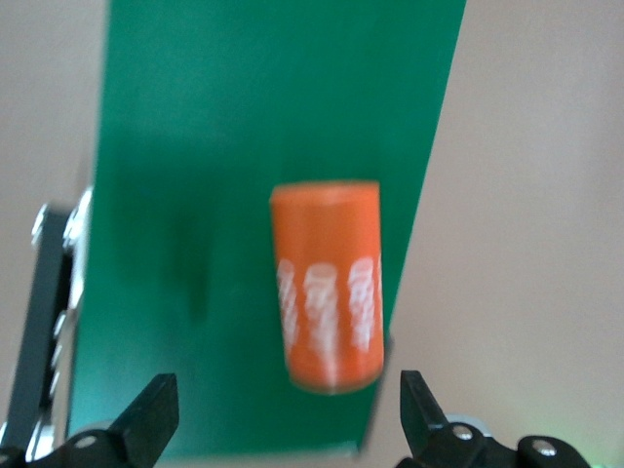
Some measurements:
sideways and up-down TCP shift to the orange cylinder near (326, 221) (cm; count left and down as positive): (-1, -7)
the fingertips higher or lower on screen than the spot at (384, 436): higher
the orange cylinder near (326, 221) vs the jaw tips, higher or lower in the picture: higher
